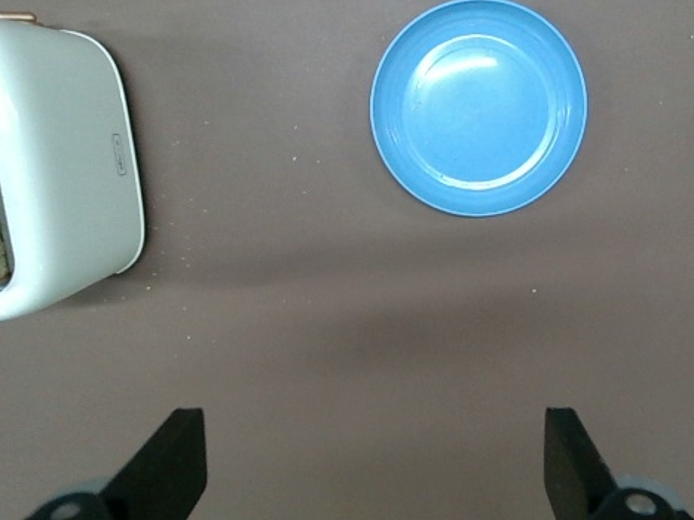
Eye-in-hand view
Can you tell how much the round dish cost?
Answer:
No, its price can't be seen.
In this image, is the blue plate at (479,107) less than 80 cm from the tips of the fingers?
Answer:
Yes.
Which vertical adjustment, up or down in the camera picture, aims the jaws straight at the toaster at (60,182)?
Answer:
up
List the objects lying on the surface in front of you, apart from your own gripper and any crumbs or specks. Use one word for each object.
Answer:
Toaster, plate
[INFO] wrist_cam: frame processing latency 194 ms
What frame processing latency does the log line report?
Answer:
194 ms
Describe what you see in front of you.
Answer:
A brown surface scattered with small pale specks holds a round blue plate near the top right and part of a white toaster at the left edge. The two dark fingers of my gripper show at the bottom corners, with nothing between them.
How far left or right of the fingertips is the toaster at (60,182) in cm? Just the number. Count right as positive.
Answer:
-25.4
